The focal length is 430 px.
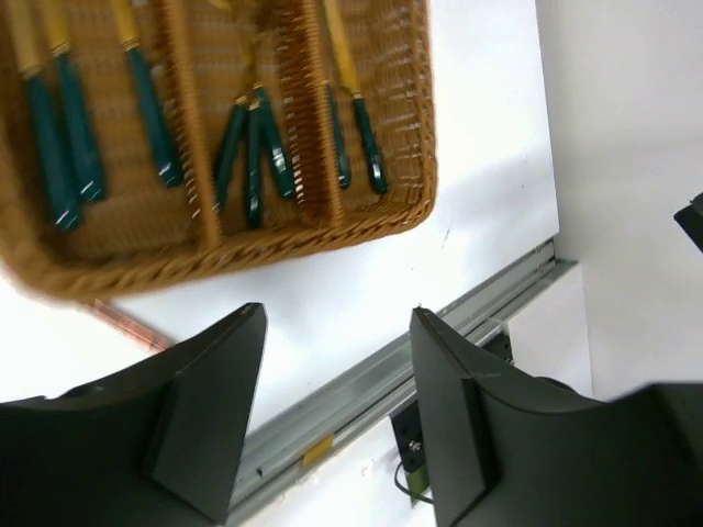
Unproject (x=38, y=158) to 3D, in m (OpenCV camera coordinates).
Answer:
(-0.171, -0.060, 0.233)

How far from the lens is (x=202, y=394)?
0.302ft

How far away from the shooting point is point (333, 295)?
0.383 m

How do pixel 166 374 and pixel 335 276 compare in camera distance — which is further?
pixel 335 276

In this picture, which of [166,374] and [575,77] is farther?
[575,77]

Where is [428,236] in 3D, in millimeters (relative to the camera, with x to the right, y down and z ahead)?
(80, -32, 447)

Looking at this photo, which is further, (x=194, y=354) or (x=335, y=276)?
(x=335, y=276)

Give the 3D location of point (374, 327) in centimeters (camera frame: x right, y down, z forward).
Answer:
(2.2, 5.8, 41.6)

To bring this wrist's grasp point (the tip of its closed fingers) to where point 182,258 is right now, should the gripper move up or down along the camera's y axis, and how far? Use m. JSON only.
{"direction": "up", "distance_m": 0.022}

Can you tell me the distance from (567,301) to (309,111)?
0.498 metres

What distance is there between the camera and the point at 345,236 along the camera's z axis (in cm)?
30.9

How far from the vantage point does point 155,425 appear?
0.071m

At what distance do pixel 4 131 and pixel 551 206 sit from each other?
580mm

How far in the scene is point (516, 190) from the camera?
0.531 meters

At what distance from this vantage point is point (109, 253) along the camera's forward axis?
0.267 metres

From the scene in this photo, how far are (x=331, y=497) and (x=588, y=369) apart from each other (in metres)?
0.498

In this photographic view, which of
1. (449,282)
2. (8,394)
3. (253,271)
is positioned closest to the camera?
(8,394)

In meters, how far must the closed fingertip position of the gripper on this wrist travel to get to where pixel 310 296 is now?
0.221

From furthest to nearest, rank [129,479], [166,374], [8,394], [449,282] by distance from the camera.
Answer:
1. [449,282]
2. [8,394]
3. [166,374]
4. [129,479]

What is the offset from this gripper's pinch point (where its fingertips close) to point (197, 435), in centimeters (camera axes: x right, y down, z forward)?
(-2.6, 1.8, -6.0)

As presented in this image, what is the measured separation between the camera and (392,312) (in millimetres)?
429

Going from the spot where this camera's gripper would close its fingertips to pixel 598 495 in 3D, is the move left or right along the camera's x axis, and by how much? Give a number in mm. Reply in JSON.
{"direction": "right", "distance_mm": 31}

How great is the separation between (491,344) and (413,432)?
0.496 ft

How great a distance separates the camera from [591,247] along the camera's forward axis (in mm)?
610

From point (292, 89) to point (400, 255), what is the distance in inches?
7.37

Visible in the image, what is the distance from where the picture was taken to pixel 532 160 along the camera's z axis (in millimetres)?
545

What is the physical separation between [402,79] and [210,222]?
0.201m
